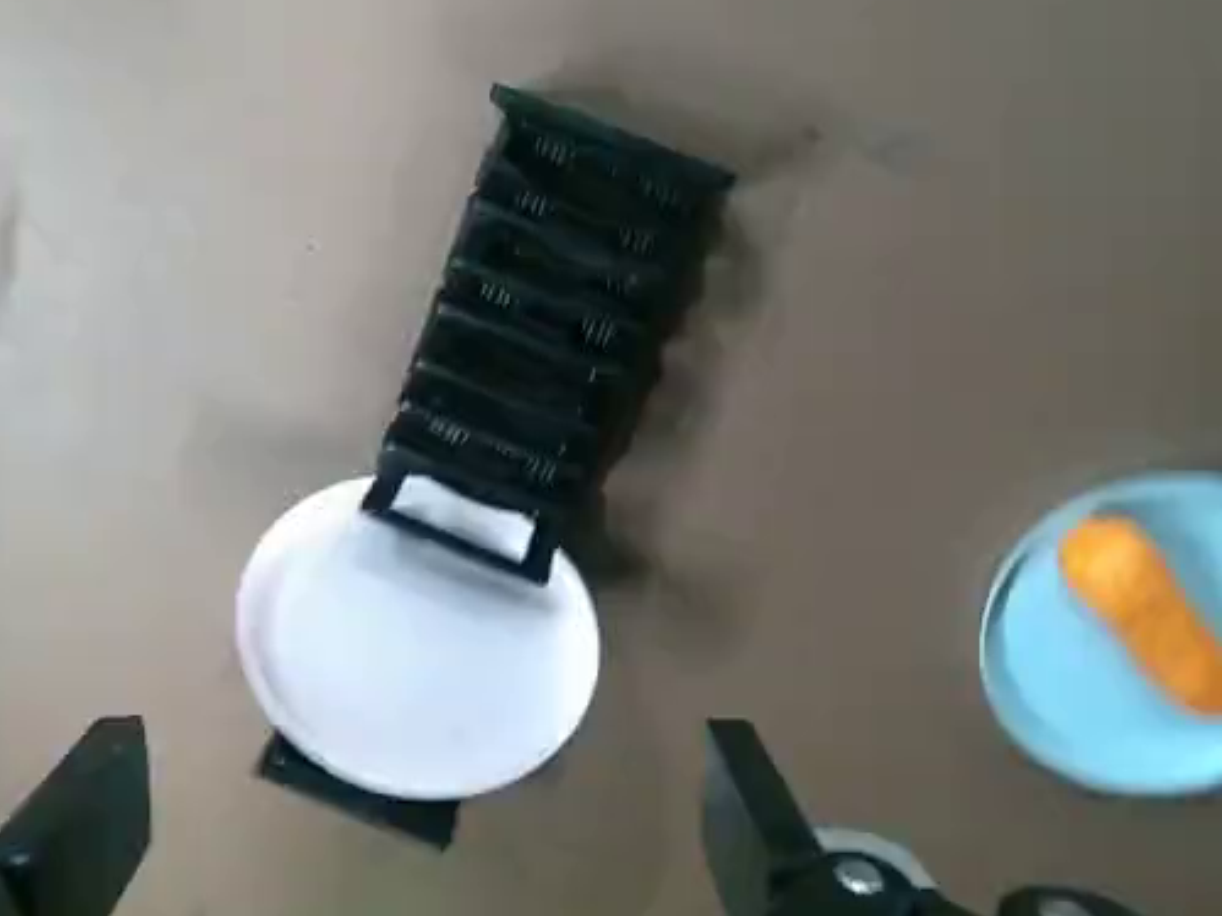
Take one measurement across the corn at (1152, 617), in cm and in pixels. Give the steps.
Physical span ~ 4.0 cm
Endpoints: (1123, 642), (1184, 593)
Span in pixels = sqrt((1184 - 1123)**2 + (642 - 593)**2) = 78 px
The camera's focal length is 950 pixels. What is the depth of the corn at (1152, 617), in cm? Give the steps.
Depth = focal length * physical span / span in pixels = 950 * 4.0 / 78 = 48.7 cm
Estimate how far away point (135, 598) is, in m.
0.608
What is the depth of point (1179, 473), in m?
0.504
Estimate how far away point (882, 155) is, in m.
0.489
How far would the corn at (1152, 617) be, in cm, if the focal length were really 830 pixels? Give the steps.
Depth = focal length * physical span / span in pixels = 830 * 4.0 / 78 = 42.6 cm
